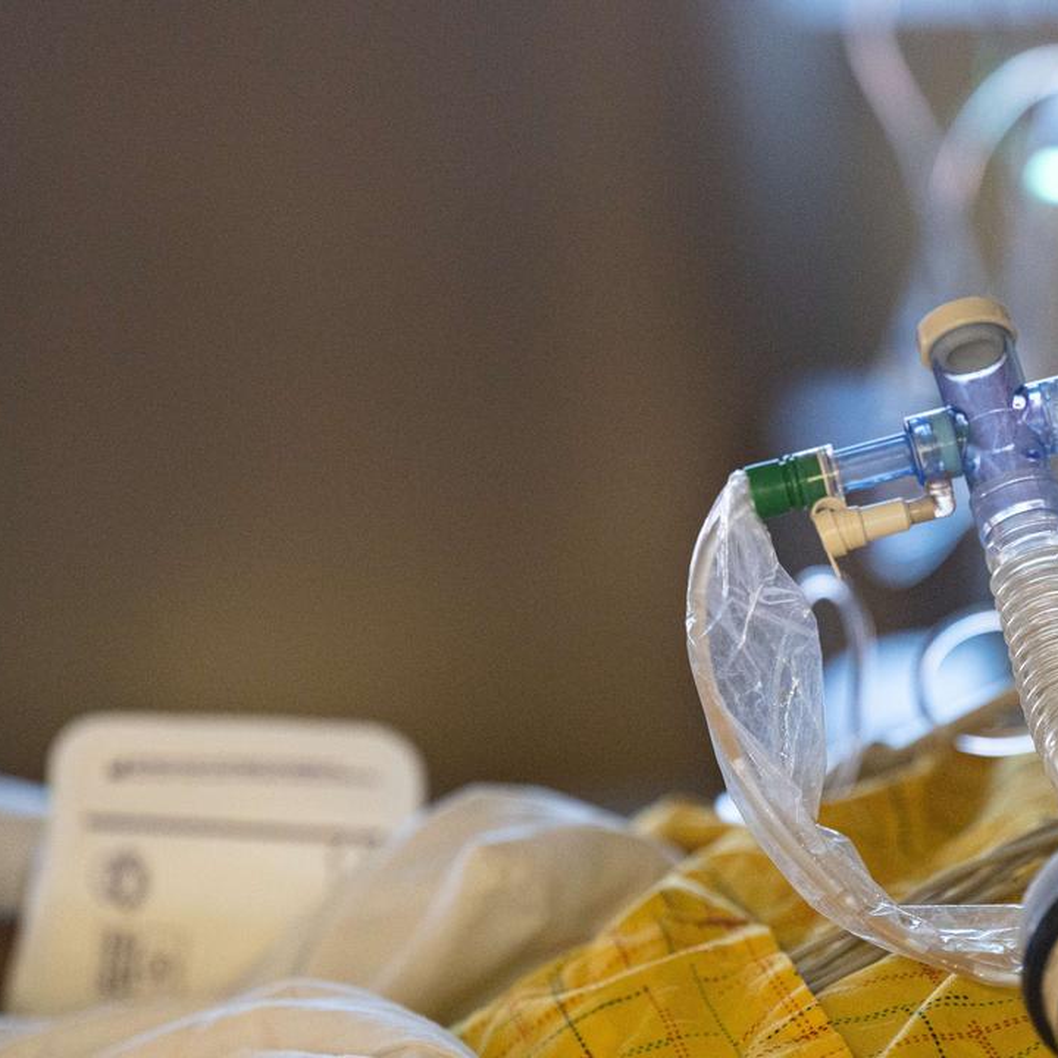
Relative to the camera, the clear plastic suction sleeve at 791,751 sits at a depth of 561 mm.
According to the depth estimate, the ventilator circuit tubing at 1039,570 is 537 mm from the camera.
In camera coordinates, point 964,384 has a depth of 555 mm.
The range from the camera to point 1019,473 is 554 mm.
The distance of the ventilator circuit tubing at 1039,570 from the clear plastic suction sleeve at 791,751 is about 73 mm.
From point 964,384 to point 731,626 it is 78 mm.
